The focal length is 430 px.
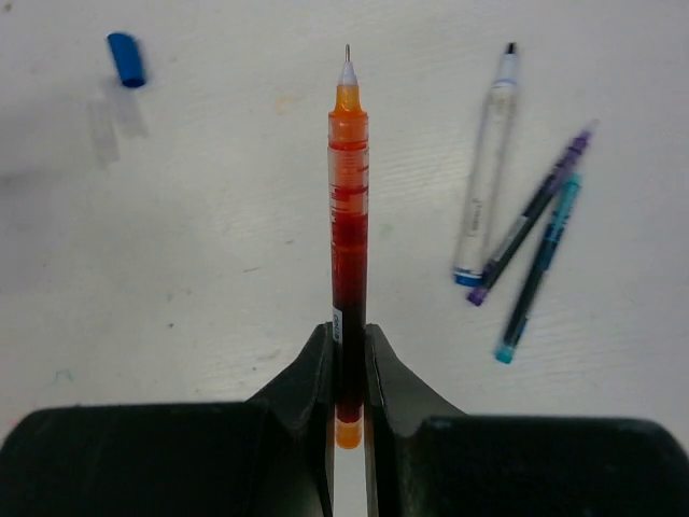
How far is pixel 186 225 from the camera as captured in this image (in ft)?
0.923

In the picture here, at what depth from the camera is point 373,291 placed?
0.263m

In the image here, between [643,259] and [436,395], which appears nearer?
[436,395]

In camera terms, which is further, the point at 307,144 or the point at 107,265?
the point at 107,265

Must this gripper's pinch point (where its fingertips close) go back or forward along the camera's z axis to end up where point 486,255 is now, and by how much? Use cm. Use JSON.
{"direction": "forward", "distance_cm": 9.7}

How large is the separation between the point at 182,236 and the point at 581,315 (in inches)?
10.01

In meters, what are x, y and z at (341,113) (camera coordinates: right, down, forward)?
(-0.002, -0.033, 0.091)

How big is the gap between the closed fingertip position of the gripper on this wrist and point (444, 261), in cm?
12.1

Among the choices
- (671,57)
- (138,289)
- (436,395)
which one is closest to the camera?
(436,395)

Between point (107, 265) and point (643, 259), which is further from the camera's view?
point (107, 265)

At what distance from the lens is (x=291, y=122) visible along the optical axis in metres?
0.264

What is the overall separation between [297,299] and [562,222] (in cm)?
16.4

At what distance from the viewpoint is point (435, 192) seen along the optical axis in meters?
0.253

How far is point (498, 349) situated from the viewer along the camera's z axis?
0.253 meters

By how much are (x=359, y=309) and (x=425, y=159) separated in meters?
0.161

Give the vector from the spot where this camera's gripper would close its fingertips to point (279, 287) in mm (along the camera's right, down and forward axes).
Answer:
(-46, -4, 124)

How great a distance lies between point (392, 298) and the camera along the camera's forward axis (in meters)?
0.262

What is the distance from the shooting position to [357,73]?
25.5 cm

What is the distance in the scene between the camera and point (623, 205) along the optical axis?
0.772 ft

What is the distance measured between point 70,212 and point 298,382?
283mm

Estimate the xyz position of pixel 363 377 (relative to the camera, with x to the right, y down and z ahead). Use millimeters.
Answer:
(3, 33, 126)

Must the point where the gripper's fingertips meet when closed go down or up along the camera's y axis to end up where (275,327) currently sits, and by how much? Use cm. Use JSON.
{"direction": "down", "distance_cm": 2.3}

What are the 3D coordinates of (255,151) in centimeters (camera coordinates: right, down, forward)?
(-6.2, -7.2, 26.9)

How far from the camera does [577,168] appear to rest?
0.777ft

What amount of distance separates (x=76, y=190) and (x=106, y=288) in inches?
2.81

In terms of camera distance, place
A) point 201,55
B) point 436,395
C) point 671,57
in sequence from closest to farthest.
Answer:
point 436,395 < point 671,57 < point 201,55

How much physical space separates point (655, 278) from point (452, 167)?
0.129m
